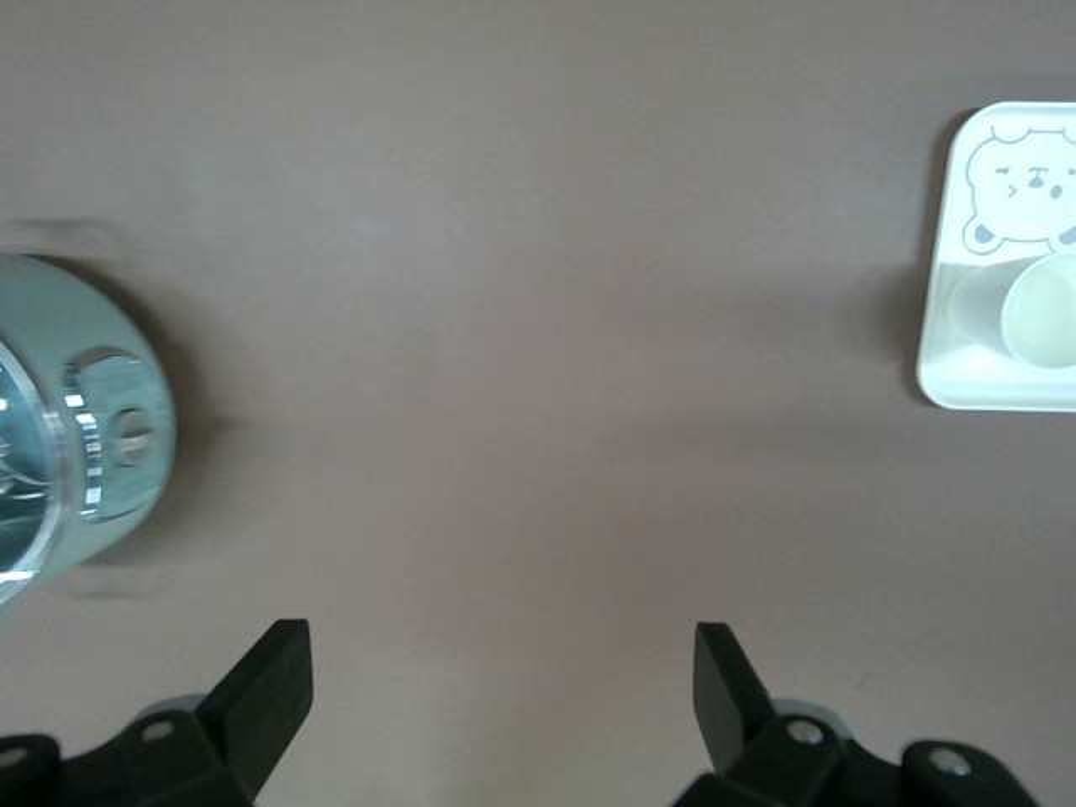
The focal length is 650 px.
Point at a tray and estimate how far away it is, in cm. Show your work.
Position in the image: (996, 384)
Edge pixels: (996, 105), (996, 411)
Apparent span = 411 - 105 = 306 px
Actual span ~ 22.3 cm
Distance from the camera = focal length * actual span / apparent span = 650 * 22.3 / 306 = 47.4 cm
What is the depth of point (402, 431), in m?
0.533
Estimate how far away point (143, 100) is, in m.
0.483
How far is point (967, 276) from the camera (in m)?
0.484
